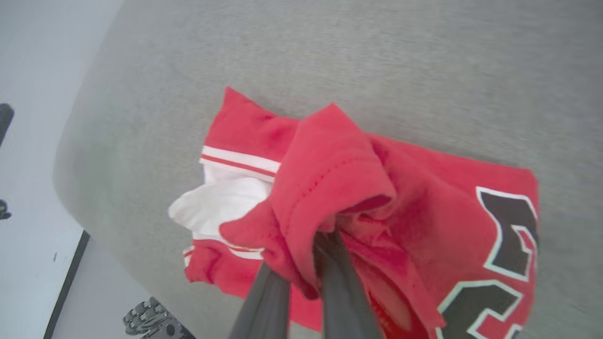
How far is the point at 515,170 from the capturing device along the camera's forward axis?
140 millimetres

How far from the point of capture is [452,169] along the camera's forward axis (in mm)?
147

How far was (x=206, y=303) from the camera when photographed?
0.747ft

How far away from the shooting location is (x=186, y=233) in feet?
0.810

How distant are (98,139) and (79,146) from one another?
6.3 centimetres

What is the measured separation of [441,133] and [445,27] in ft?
0.308

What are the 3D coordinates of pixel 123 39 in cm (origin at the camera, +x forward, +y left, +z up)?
(38.7, 30.7, 22.2)

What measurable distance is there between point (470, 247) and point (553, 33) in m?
0.170

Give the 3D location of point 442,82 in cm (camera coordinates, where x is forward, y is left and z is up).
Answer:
(17.4, -10.7, 6.5)

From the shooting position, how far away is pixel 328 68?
0.692ft

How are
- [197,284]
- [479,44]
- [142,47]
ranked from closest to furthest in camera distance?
[479,44]
[197,284]
[142,47]

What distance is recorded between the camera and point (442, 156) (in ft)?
0.494

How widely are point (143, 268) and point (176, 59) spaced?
26.6cm

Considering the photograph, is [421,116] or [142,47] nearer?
[421,116]

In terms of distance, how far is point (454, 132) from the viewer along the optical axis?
16.3 centimetres

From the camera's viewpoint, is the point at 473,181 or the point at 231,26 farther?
the point at 231,26

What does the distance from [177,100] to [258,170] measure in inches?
6.76

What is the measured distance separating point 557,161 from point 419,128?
8.5 cm

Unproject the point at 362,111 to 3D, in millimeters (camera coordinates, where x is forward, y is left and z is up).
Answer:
(189, -50, 46)

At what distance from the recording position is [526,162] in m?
0.145

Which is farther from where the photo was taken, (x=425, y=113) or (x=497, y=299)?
(x=425, y=113)

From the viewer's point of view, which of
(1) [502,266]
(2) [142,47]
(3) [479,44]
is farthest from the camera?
(2) [142,47]

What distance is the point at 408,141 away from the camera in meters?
0.172
